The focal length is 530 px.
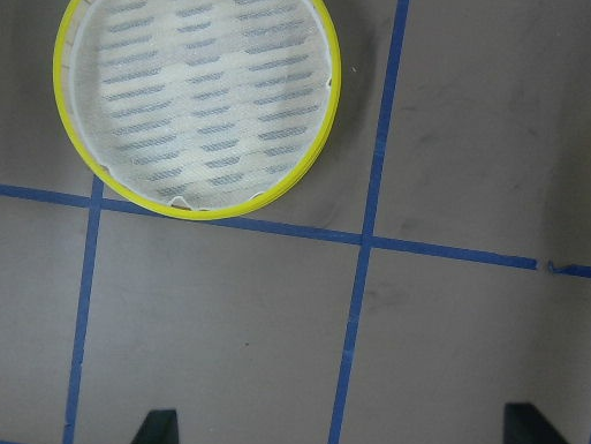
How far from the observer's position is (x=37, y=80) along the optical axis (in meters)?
0.469

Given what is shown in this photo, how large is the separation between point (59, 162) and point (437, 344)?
1.236 feet

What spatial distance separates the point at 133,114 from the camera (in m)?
0.446

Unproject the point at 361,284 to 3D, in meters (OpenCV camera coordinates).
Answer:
(0.059, 0.056, 0.480)

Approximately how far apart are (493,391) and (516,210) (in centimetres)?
16.7

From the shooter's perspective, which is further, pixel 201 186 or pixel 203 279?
pixel 203 279

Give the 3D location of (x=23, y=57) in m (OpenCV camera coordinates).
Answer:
(-0.238, -0.145, 0.467)

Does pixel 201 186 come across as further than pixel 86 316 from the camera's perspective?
No

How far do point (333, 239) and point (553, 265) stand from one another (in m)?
0.199

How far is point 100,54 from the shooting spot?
1.438 ft

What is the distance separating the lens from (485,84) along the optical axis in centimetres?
46.0

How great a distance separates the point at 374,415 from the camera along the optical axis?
49.1 centimetres

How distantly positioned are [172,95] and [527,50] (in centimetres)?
30.6

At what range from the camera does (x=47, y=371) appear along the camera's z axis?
495mm

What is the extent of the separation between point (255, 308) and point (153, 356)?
10.4 cm

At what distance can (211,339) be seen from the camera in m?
0.488

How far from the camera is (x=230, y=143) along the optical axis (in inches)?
17.57

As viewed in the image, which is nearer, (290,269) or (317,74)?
(317,74)

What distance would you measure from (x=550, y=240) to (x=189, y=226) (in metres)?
0.322

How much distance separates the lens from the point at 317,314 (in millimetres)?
483

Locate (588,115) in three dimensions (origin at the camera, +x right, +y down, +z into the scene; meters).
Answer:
(0.256, -0.093, 0.461)
